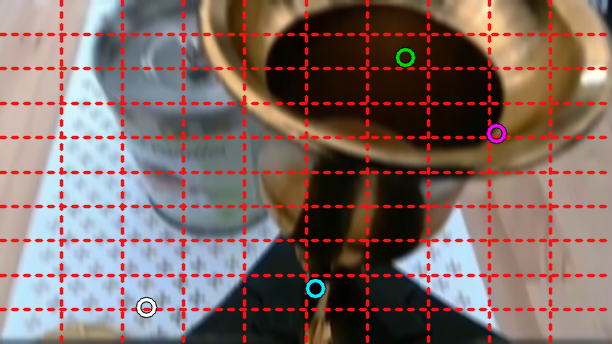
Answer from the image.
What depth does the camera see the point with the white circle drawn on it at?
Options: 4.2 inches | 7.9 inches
7.9 inches
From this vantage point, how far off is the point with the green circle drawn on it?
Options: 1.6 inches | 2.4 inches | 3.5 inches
3.5 inches
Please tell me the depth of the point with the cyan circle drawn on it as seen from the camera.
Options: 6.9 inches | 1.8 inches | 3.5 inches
3.5 inches
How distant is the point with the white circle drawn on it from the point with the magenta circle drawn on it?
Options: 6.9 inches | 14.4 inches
6.9 inches
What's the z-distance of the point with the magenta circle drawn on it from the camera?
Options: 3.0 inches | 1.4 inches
3.0 inches
